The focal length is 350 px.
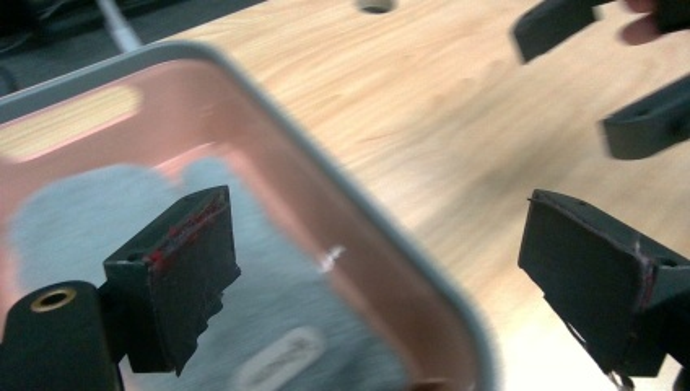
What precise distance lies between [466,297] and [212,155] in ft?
0.746

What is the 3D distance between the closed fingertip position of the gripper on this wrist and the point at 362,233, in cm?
5.9

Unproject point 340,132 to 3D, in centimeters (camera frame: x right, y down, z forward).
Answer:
(-0.4, -5.4, 30.5)

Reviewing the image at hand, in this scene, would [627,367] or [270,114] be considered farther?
[270,114]

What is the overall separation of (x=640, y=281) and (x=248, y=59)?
37.3 centimetres

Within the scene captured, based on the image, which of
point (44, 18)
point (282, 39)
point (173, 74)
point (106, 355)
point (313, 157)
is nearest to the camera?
point (106, 355)

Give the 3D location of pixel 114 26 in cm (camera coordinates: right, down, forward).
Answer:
(-88.9, -65.1, 135.0)

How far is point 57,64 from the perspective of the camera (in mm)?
1301

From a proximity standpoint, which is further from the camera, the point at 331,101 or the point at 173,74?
the point at 331,101

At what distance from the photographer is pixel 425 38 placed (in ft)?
1.275

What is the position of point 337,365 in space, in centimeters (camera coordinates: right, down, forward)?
(-0.3, 6.8, 14.1)

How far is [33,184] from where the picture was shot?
0.725 ft

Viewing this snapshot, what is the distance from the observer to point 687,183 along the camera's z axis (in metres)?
0.280

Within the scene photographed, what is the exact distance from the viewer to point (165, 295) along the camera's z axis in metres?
0.065

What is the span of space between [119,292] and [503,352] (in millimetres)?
210

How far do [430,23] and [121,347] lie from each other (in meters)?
0.433

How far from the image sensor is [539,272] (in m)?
0.086

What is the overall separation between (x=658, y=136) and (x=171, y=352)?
0.517 ft

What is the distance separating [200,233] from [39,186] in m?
0.220

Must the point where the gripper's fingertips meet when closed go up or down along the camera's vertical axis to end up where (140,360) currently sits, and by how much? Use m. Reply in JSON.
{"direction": "down", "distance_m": 0.023}

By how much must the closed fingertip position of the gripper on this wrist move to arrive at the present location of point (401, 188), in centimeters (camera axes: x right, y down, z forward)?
(3.4, -1.3, 16.0)

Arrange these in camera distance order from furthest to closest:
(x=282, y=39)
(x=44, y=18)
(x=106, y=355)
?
(x=44, y=18) → (x=282, y=39) → (x=106, y=355)

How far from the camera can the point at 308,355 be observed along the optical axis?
142 mm

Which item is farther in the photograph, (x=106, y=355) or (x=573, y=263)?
(x=573, y=263)

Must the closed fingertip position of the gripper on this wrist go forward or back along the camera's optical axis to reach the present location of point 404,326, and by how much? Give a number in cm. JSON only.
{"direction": "forward", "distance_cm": 6.2}

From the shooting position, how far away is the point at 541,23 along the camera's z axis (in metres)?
0.179

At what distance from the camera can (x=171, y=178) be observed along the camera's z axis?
10.62 inches
